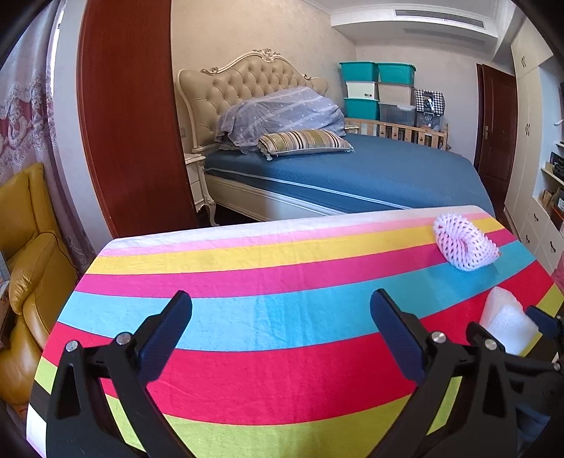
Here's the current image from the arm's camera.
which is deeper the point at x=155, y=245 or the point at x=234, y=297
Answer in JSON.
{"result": "point at x=155, y=245"}

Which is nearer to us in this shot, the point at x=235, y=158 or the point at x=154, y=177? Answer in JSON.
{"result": "point at x=154, y=177"}

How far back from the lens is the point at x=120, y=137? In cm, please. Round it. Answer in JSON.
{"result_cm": 38}

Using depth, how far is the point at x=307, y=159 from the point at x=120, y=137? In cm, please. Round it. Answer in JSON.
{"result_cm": 97}

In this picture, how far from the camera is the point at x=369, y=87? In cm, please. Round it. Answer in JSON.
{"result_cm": 258}

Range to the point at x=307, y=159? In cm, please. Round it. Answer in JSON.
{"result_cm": 117}

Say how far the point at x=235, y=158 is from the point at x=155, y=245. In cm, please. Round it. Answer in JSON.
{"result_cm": 124}

